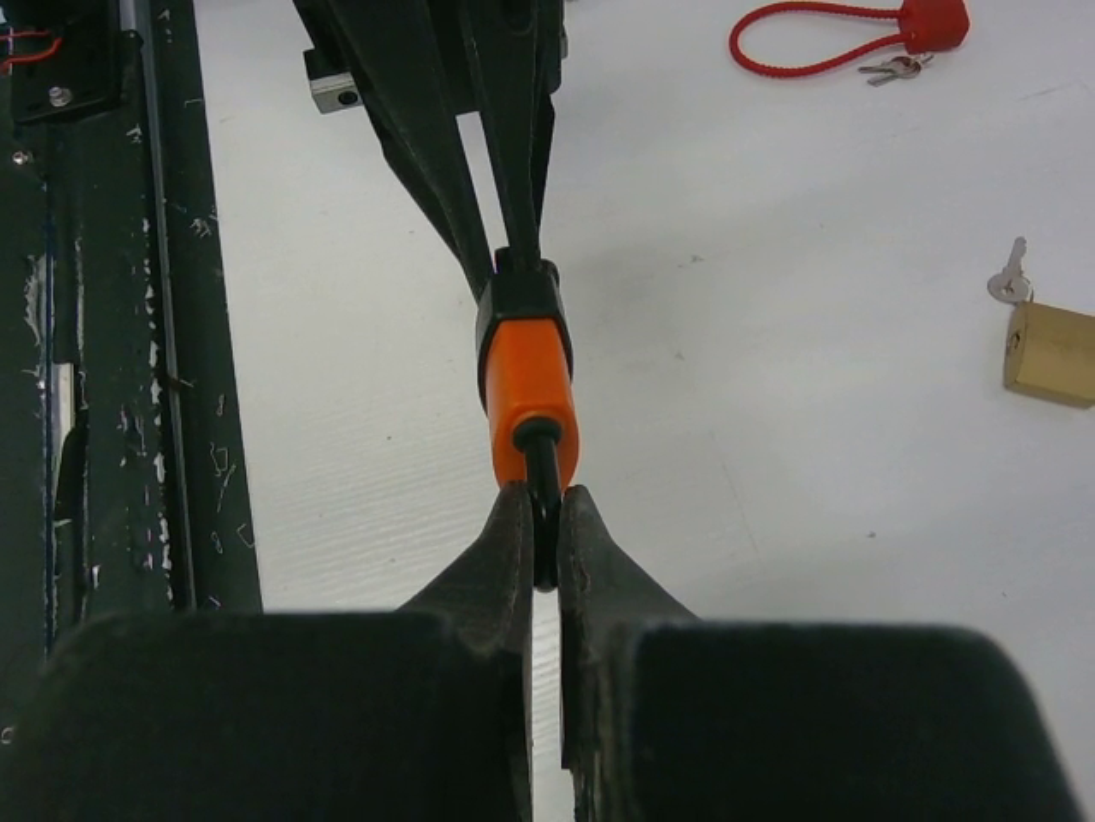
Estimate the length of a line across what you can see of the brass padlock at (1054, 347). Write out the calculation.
Actual size ≈ 4.8 cm
Edge pixels: (1043, 400), (1063, 309)
Size in pixels = √((1063 − 1043)² + (400 − 309)²) = 93 px
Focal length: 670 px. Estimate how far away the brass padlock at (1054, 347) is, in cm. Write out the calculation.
Depth = focal length × actual size ÷ size in pixels = 670 × 4.8 ÷ 93 = 34.6 cm
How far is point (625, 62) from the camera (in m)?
0.432
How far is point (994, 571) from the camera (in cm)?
31.0
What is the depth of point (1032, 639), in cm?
29.9
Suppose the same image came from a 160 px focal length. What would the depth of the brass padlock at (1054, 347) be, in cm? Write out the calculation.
Depth = focal length × actual size ÷ size in pixels = 160 × 4.8 ÷ 93 = 8.3 cm
